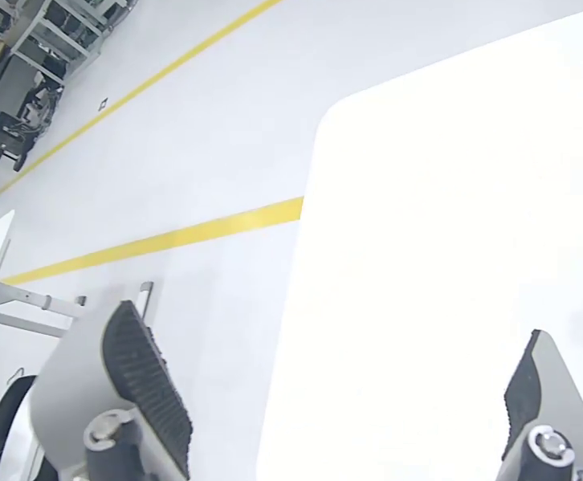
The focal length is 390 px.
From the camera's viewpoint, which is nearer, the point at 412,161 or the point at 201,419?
the point at 412,161

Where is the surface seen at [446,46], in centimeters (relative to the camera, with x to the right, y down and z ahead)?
(53.3, -67.0, 138.7)

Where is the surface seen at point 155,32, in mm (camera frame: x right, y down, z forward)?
(-1054, -1606, 3398)

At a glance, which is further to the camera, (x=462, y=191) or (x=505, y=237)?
(x=462, y=191)

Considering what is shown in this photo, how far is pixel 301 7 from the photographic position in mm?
2111

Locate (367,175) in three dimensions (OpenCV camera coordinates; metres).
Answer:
(0.103, -0.087, 0.533)

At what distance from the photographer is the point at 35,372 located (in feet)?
7.054

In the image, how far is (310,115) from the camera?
169.6cm

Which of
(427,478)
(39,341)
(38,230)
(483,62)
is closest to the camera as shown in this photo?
(427,478)

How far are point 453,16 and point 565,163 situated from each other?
130.7 cm

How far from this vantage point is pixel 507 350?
32.6 centimetres

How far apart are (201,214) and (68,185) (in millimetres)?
1932

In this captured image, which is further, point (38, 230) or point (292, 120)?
point (38, 230)

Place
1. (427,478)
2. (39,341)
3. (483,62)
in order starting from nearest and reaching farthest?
(427,478) < (483,62) < (39,341)

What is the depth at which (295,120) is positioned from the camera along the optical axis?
5.720ft

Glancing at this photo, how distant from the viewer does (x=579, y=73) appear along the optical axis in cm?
40.4

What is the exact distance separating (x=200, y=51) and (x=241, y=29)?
369 millimetres

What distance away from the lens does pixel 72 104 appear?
4161 mm

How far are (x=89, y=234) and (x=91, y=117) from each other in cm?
142.2

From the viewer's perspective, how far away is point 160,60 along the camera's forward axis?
120.47 inches

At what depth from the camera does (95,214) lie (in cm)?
271.4

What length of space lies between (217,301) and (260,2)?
5.915 feet

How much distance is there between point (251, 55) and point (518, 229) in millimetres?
2128
